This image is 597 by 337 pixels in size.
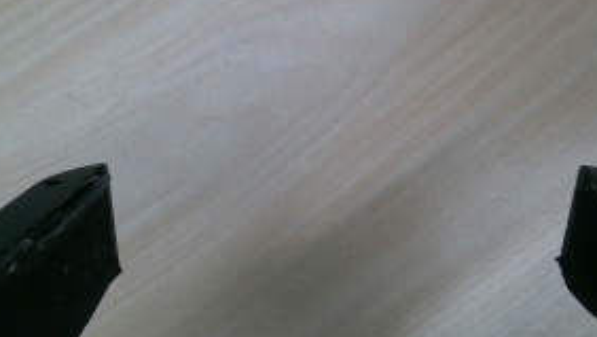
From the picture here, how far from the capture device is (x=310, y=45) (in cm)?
14.6

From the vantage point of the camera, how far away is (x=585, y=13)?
0.145m

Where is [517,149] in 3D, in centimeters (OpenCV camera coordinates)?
(6.7, -0.6, 14.1)

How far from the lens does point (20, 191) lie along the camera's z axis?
0.144m

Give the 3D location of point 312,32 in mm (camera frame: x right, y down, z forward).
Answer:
(4, -44, 147)

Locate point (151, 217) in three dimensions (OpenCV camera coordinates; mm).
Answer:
(-45, 15, 142)

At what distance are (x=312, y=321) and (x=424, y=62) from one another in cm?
8.7

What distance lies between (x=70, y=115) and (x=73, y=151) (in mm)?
12

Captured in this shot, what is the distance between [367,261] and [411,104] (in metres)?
0.050

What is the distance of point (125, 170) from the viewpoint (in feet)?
0.470

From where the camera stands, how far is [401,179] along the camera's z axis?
0.141 meters

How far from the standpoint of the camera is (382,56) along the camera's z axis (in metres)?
0.145

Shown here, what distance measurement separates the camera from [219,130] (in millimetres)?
144

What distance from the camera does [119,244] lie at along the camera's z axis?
0.141 metres

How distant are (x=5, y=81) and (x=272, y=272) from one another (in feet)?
0.349

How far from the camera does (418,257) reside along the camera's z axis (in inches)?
5.43

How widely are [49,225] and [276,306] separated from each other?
0.266 feet

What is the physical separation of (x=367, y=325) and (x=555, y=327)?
55mm
